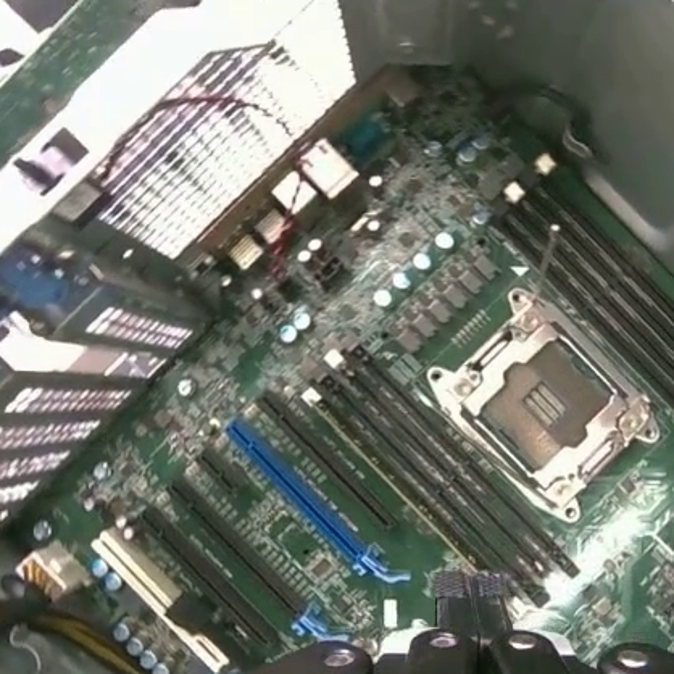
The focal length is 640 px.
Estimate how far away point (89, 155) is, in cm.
16.5
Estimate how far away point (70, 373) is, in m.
0.236
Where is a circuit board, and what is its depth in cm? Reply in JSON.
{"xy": [663, 547], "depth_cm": 31.3}
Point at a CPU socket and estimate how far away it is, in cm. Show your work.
Location: (540, 399)
Edge pixels: (485, 344), (606, 465)
Size in the image = √((606 − 485)² + (465 − 344)²) = 171 px
Physical size ≈ 8.3 cm
Distance from the camera = focal length × physical size / size in the image = 640 × 8.3 / 171 = 31.1 cm
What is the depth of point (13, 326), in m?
0.205
